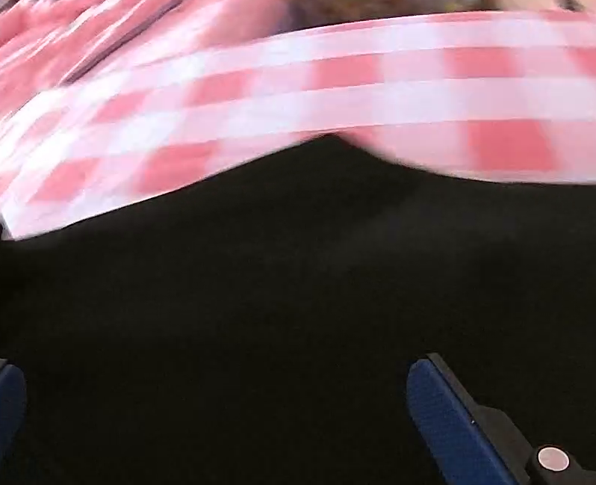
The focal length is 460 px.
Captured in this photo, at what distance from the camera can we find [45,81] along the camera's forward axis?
31.54 inches

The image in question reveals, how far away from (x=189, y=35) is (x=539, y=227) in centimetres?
83.9

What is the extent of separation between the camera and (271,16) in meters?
1.054

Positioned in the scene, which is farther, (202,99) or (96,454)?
(202,99)

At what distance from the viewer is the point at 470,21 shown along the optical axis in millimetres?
373

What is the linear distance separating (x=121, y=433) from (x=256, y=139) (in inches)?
8.50

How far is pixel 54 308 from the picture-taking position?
0.736 ft

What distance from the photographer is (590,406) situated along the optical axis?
0.131 meters

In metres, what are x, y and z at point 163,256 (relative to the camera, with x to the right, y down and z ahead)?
(-0.071, 0.008, 0.238)

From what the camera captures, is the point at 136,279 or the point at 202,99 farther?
the point at 202,99

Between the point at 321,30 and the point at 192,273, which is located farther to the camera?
the point at 321,30

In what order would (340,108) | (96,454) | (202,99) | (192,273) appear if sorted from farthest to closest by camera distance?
1. (202,99)
2. (340,108)
3. (192,273)
4. (96,454)

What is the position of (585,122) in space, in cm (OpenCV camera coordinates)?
(19.2, -7.5, 25.2)

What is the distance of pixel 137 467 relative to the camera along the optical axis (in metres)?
0.160

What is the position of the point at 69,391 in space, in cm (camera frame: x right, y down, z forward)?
(-10.4, 7.1, 18.8)

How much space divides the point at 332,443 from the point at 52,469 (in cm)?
12.2

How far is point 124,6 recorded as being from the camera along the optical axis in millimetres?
1018

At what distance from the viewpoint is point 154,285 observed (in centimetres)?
22.5

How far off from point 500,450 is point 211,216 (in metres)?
0.191

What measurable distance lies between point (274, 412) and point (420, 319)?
6.5cm

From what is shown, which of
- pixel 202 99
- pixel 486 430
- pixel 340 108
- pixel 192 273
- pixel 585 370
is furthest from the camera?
pixel 202 99

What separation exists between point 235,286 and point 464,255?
0.335 feet

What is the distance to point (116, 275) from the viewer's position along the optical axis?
235mm
